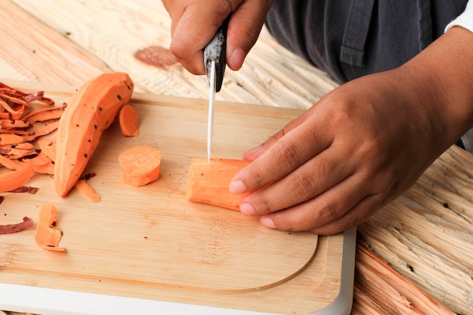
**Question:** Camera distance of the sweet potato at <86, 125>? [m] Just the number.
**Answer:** 0.865

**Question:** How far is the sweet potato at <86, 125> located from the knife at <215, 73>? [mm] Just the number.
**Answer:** 156

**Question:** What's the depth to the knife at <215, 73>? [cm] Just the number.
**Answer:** 79.1

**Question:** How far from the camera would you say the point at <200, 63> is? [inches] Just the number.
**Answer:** 32.0

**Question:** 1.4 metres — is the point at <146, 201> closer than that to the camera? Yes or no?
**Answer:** Yes.

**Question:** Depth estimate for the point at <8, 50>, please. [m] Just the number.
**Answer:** 1.072

